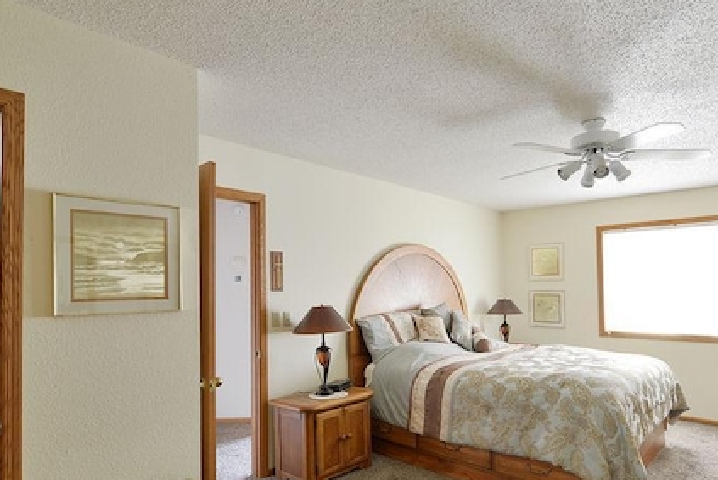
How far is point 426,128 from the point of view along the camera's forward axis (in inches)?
125

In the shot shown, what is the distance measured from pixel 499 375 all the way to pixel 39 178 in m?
2.84

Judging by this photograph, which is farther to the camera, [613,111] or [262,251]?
[262,251]

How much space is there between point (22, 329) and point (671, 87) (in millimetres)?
3201

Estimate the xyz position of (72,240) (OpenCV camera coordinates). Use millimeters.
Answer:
(-1125, 14, 1937)

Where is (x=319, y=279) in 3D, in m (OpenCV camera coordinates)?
(-0.32, 0.36, 4.02)

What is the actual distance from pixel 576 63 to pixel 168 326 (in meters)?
2.27

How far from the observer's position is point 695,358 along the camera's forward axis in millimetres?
4588

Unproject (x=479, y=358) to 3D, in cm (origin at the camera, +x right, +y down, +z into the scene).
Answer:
(106, 104, 385)

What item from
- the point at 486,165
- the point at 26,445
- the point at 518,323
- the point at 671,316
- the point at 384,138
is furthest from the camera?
the point at 518,323

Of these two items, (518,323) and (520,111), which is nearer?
(520,111)

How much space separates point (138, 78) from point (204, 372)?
4.56 feet

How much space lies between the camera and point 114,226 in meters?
2.05

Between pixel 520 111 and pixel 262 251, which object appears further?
pixel 262 251

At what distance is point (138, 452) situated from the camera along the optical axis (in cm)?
197

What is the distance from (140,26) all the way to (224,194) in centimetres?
153

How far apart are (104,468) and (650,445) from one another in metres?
3.72

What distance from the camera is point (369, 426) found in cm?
355

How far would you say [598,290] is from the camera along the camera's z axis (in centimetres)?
533

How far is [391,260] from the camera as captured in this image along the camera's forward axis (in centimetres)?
457

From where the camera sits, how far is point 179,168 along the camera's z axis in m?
2.28

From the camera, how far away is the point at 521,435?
111 inches

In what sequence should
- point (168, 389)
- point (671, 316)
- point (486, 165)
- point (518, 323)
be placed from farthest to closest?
point (518, 323) > point (671, 316) > point (486, 165) > point (168, 389)
